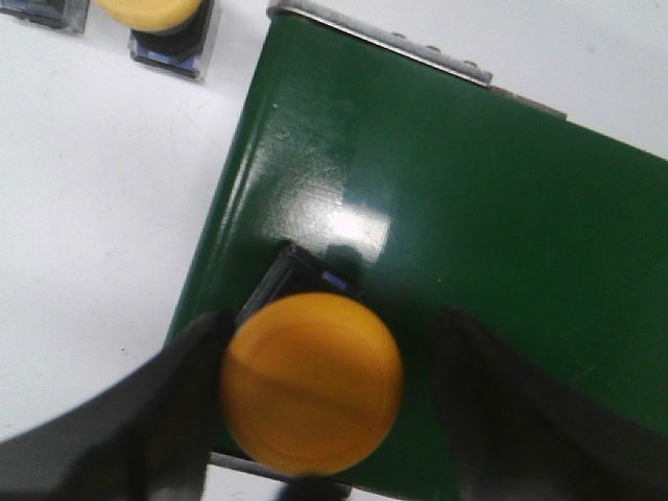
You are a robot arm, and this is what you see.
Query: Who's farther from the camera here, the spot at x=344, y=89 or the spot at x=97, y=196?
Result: In terms of distance to the camera, between the spot at x=344, y=89 and the spot at x=97, y=196 the larger belongs to the spot at x=97, y=196.
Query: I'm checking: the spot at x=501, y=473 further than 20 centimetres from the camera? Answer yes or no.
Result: No.
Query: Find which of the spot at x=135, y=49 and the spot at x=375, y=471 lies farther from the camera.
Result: When the spot at x=135, y=49 and the spot at x=375, y=471 are compared by camera distance, the farther is the spot at x=135, y=49.
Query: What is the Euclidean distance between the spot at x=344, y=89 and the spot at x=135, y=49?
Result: In the real scene, the spot at x=344, y=89 and the spot at x=135, y=49 are separated by 10 centimetres, point to point.
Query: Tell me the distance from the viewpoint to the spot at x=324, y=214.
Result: The spot at x=324, y=214 sits 18 centimetres from the camera.
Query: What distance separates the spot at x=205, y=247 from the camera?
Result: Measured from the camera, the spot at x=205, y=247 is 18 centimetres away.
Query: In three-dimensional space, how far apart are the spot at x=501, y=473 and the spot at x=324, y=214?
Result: The real-world distance between the spot at x=501, y=473 and the spot at x=324, y=214 is approximately 10 centimetres.
